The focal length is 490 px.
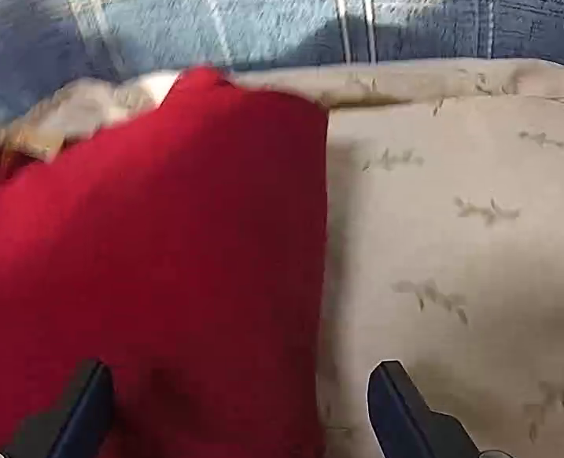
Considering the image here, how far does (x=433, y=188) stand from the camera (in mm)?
187

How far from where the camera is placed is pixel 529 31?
22.7 centimetres

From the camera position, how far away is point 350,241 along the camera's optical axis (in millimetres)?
180

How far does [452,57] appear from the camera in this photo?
251mm

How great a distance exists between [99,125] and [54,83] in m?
0.058

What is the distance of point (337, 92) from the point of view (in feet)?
0.794

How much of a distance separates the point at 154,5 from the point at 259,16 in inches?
2.44

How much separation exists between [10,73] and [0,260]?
182 mm

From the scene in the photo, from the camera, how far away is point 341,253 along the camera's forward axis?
0.177 metres

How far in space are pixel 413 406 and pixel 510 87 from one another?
0.635ft

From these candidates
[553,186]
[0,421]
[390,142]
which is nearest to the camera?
[0,421]

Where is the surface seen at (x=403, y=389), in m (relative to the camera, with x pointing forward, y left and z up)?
(0.099, -0.027, -0.035)

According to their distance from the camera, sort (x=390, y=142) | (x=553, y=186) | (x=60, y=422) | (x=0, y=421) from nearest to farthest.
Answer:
(x=60, y=422)
(x=0, y=421)
(x=553, y=186)
(x=390, y=142)

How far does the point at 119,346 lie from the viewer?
0.449 ft

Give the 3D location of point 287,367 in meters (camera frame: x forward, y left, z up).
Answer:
(0.134, -0.002, -0.039)

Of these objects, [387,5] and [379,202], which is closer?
[379,202]

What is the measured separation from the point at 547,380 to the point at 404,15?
0.196 meters

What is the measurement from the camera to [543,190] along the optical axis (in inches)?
6.72

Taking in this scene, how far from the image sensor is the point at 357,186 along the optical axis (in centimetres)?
19.9

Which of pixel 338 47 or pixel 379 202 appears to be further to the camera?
pixel 338 47

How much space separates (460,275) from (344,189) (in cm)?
6.4

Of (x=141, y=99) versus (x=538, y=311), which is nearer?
(x=538, y=311)

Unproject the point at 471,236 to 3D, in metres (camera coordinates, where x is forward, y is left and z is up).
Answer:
(0.166, -0.069, -0.003)
